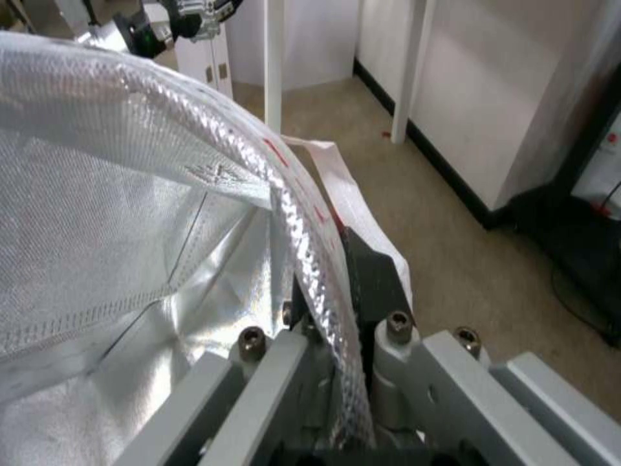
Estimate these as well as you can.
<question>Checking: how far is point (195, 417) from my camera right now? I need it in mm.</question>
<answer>68 mm</answer>
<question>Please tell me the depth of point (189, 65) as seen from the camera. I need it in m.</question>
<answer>1.18 m</answer>
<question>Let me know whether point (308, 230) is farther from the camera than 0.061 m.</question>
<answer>yes</answer>
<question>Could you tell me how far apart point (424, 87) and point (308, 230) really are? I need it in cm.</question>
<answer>123 cm</answer>
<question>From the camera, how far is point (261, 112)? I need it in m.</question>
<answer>1.37 m</answer>
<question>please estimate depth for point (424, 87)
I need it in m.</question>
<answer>1.16 m</answer>
